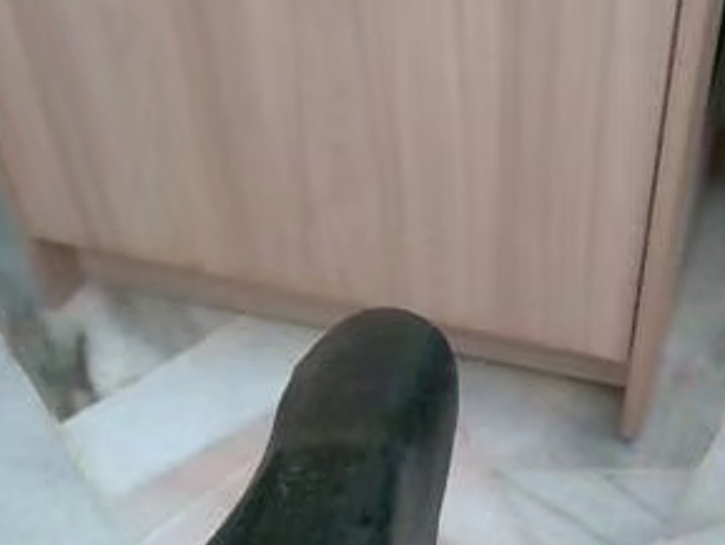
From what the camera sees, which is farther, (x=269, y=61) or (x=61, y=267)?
(x=61, y=267)

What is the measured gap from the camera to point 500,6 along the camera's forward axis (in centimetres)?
63.8

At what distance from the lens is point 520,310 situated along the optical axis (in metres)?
0.79

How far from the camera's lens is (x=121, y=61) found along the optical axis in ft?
2.59

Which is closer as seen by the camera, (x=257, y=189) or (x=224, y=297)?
(x=257, y=189)

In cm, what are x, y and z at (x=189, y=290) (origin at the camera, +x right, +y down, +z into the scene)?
(-15.5, 1.7, 97.9)

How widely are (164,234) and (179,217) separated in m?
0.03

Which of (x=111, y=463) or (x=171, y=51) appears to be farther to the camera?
(x=111, y=463)

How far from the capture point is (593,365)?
0.83 metres

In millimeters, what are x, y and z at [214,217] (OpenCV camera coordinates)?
(-115, -44, 857)

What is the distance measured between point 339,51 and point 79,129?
0.829ft

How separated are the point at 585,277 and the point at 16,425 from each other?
0.50 meters

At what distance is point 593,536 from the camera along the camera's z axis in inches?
30.16

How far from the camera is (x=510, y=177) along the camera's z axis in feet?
2.35

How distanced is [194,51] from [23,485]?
14.67 inches

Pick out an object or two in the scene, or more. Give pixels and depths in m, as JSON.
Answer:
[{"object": "wooden cabinet", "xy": [354, 18], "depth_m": 0.687}]

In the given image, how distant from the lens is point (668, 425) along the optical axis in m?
0.85

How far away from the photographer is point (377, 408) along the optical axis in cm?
8.4
